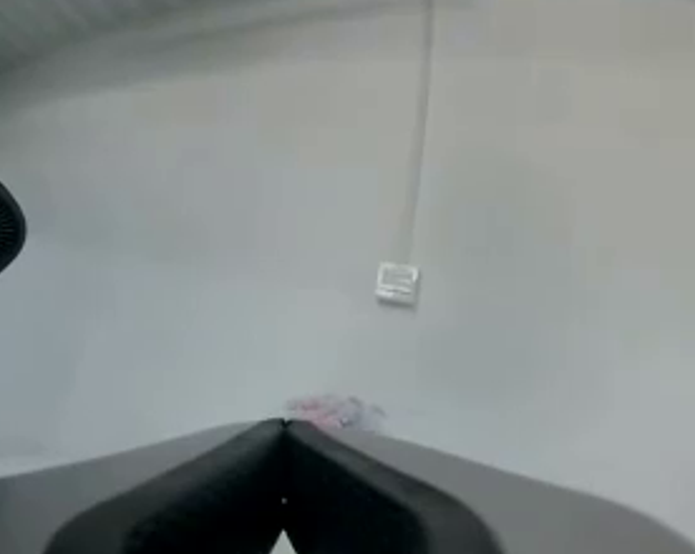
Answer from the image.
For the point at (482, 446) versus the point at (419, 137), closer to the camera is the point at (482, 446).
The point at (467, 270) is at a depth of eighty-six centimetres.
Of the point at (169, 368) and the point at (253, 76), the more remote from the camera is the point at (253, 76).
